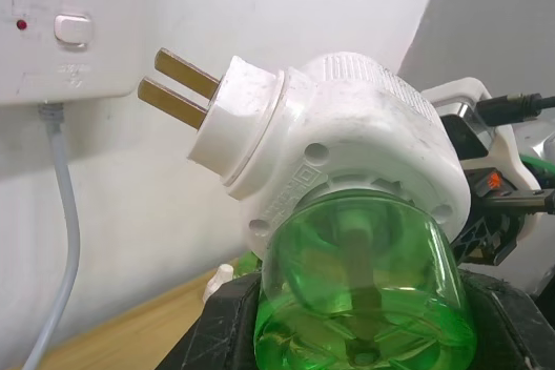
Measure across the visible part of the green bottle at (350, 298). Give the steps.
True span ≈ 3.8 cm
Opposite edges: (261, 298), (464, 298)
Apparent span = 464 − 261 = 203 px
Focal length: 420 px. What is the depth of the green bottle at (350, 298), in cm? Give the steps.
Depth = focal length × true span ÷ apparent span = 420 × 3.8 ÷ 203 = 7.9 cm
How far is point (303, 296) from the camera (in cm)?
7.4
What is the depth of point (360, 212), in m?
0.082
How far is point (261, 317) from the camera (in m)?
0.078
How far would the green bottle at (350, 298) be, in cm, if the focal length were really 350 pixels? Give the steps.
Depth = focal length × true span ÷ apparent span = 350 × 3.8 ÷ 203 = 6.6 cm
